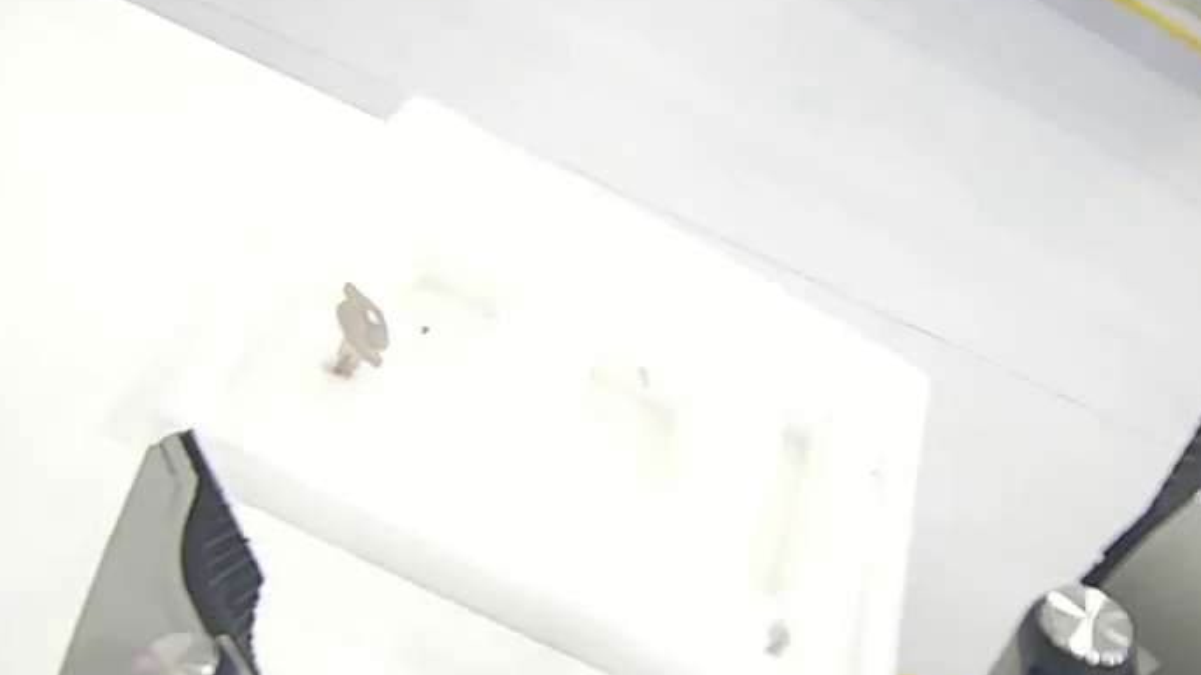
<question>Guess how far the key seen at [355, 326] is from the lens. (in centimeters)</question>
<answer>Roughly 31.6 centimeters</answer>
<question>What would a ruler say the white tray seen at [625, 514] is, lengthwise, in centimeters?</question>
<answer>Roughly 30.1 centimeters</answer>
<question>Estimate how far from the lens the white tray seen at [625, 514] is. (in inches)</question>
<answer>Roughly 13.5 inches</answer>
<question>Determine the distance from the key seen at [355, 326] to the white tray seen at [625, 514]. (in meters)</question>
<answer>Roughly 0.127 meters</answer>
